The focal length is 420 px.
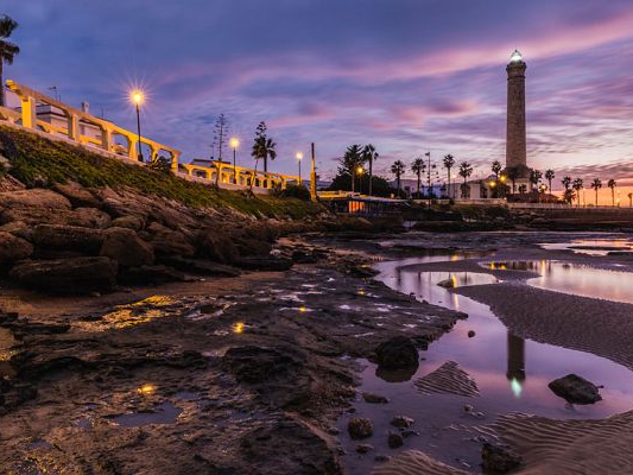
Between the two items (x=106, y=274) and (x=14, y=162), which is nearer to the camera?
(x=106, y=274)

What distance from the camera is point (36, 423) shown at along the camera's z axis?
5.02 meters

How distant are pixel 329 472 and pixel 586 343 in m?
7.53

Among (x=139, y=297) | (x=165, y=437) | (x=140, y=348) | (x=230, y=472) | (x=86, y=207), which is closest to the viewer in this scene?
(x=230, y=472)

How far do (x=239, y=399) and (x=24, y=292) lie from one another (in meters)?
9.04

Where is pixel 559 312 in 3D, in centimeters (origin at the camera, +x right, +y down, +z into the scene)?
(695, 215, 1164)

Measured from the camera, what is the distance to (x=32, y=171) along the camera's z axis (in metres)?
23.8

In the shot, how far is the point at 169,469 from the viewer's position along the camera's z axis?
4.16 m

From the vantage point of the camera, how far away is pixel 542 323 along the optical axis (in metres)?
10.7

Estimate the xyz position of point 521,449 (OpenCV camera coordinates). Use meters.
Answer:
(2.41, 2.49, 4.81)

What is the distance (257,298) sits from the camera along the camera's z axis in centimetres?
1272

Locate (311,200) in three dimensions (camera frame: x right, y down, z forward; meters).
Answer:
(-0.74, -6.97, 78.93)

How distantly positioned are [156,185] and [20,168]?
50.5 feet

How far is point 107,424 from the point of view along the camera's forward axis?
5.08 meters

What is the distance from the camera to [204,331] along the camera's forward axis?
9077 millimetres

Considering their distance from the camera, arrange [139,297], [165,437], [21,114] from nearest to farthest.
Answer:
[165,437] < [139,297] < [21,114]

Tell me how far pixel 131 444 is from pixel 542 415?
5.19 meters

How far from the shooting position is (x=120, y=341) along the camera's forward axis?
26.8 feet

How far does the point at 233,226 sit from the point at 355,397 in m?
26.8

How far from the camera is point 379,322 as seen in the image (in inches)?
411

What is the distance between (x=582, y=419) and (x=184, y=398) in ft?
17.8

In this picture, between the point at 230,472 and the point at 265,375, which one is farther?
the point at 265,375

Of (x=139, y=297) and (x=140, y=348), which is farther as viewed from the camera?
(x=139, y=297)
